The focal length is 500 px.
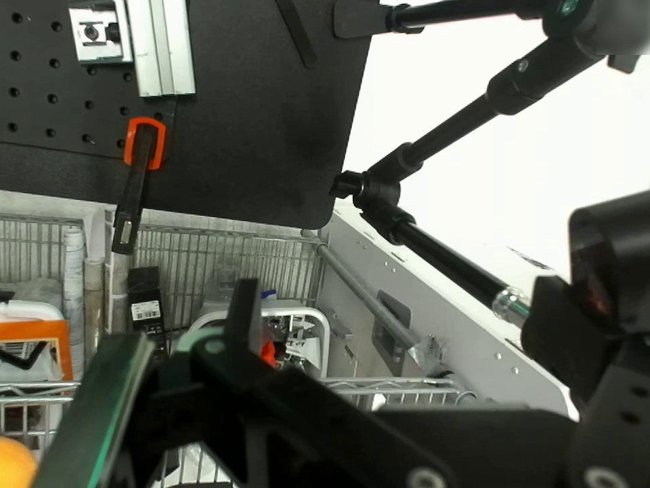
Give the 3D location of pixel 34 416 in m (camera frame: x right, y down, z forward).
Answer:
(-0.308, 0.183, 0.516)

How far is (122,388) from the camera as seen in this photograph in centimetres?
9.9

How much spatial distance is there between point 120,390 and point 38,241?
41.31 inches

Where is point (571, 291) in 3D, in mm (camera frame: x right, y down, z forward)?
(71, 14, 146)

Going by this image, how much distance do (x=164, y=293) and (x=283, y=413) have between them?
3.532 ft

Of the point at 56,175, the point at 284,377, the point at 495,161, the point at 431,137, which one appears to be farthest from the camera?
the point at 495,161

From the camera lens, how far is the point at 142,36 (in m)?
0.34

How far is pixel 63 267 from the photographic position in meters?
1.01

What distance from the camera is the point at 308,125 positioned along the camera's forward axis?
1.399ft

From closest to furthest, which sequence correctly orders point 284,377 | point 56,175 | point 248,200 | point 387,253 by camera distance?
point 284,377 < point 56,175 < point 248,200 < point 387,253

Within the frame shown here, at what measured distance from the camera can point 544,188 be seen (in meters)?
1.44

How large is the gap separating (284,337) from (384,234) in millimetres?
720

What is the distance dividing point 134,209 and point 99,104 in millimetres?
84

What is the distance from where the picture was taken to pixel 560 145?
143.2 cm

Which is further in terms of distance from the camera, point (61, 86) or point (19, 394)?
point (19, 394)

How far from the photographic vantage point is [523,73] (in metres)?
0.27

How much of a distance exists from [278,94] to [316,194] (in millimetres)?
93

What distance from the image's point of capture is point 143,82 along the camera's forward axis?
34.1 cm

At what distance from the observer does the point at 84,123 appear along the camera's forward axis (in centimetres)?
37.1

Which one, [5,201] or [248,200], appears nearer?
[248,200]

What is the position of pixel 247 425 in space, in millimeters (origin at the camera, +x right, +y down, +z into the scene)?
(-15, 36, 97)

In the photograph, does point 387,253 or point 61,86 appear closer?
point 61,86

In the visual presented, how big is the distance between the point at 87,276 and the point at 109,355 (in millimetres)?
1008
